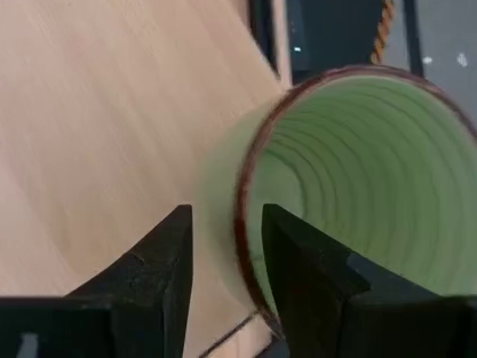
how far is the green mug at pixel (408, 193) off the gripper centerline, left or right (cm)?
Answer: right: 7.0
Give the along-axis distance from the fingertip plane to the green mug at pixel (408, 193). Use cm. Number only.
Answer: 2.9
